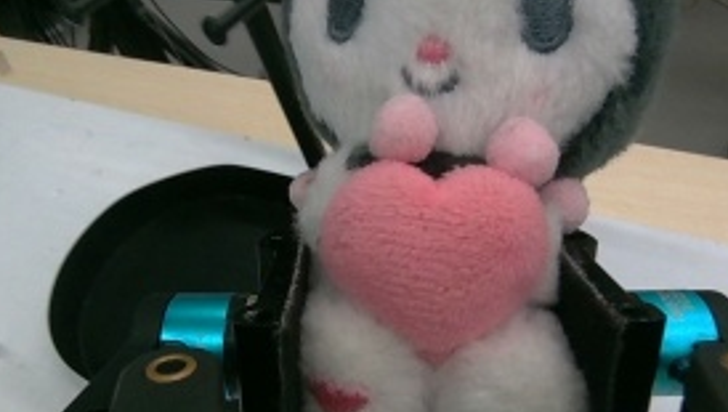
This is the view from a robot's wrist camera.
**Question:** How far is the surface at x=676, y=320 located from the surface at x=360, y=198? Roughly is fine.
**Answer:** 5 cm

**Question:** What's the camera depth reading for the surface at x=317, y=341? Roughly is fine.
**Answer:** 8 cm

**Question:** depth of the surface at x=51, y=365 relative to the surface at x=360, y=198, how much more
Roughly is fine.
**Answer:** 25 cm

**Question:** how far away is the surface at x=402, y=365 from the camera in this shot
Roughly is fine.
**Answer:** 8 cm

